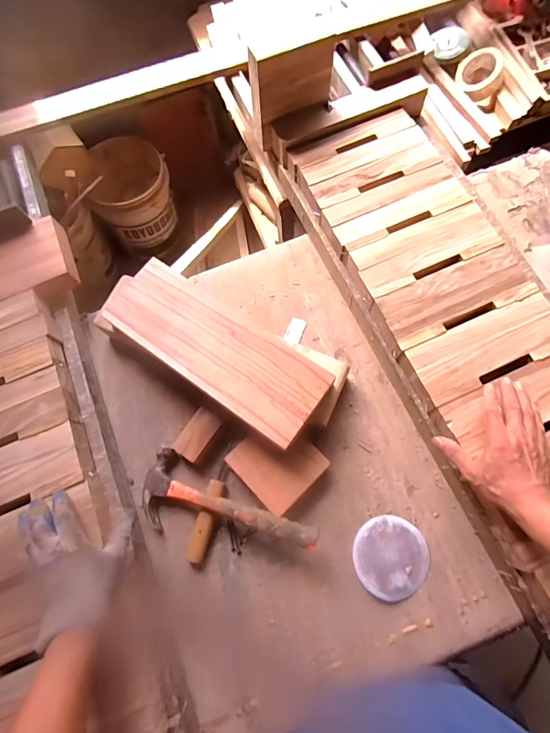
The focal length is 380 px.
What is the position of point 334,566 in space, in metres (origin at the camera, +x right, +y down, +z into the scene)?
(0.093, 0.311, 0.599)

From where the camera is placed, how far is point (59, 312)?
68.4cm

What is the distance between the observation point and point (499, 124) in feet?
2.962

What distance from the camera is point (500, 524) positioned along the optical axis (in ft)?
1.772

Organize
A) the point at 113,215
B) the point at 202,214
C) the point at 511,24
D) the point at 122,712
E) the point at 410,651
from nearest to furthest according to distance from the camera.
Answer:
the point at 122,712 → the point at 410,651 → the point at 511,24 → the point at 113,215 → the point at 202,214

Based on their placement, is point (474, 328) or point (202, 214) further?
point (202, 214)

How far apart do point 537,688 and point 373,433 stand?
36.28 inches

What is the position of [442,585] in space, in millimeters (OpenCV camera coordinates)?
(257, 337, 591)

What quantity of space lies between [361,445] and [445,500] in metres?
0.159

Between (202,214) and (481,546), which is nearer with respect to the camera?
(481,546)

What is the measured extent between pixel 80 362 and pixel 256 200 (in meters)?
0.976

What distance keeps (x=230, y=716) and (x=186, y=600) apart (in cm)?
16.2

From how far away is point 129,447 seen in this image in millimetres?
681

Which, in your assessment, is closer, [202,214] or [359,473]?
[359,473]

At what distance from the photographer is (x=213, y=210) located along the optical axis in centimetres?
162.4

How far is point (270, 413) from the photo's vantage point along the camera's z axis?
0.570 metres

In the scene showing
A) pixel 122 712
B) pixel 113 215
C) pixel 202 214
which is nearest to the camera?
pixel 122 712

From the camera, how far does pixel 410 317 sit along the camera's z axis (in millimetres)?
624

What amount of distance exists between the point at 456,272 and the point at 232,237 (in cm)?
112.0

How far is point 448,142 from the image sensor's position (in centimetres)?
85.2

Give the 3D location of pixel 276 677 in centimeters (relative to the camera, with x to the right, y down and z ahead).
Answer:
(0.3, 45.1, 55.8)

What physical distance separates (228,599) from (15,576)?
30.9cm

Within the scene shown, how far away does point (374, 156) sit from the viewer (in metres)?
0.725
